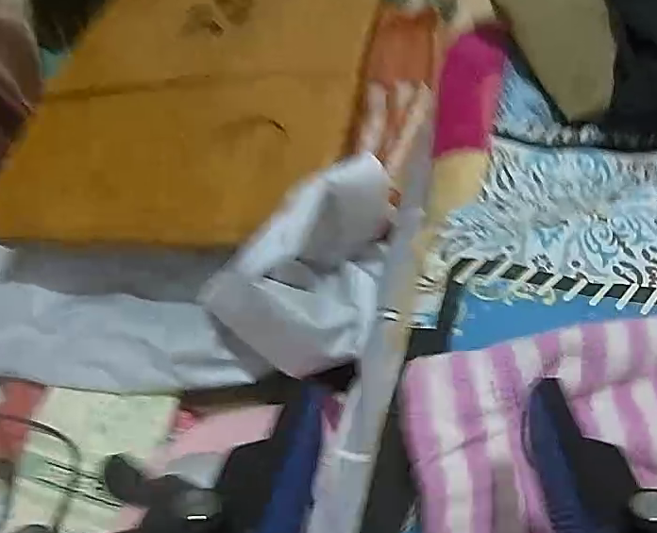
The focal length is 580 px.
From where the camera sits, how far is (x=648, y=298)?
195mm

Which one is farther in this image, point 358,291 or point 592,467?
point 358,291

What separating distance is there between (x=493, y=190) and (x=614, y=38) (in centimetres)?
14.4

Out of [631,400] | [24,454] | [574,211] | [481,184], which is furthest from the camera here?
[24,454]

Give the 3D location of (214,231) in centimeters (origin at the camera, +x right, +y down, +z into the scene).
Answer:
(-7.7, -2.3, 38.5)

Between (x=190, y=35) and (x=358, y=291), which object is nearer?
(x=358, y=291)

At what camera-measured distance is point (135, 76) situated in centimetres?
50.9

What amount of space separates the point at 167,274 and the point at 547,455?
0.40m

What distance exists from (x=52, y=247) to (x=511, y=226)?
36.7 centimetres

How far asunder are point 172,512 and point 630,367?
5.33 inches

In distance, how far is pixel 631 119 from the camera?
0.28 meters

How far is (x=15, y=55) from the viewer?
4.064 feet

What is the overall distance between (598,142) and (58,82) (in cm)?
51.7

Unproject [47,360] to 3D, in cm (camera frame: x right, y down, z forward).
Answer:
(-25.0, 8.3, 46.5)

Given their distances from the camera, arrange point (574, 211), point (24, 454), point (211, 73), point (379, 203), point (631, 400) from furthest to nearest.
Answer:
point (211, 73) → point (24, 454) → point (379, 203) → point (574, 211) → point (631, 400)

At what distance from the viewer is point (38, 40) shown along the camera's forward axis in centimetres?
130.0

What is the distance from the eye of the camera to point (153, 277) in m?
0.46

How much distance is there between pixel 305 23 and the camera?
19.62 inches

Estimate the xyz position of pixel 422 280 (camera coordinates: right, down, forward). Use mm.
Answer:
(37, 6, 224)

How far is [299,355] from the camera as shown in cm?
34.1

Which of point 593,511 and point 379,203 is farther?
point 379,203

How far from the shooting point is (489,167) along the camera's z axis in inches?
12.11

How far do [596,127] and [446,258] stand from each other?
6.05 inches
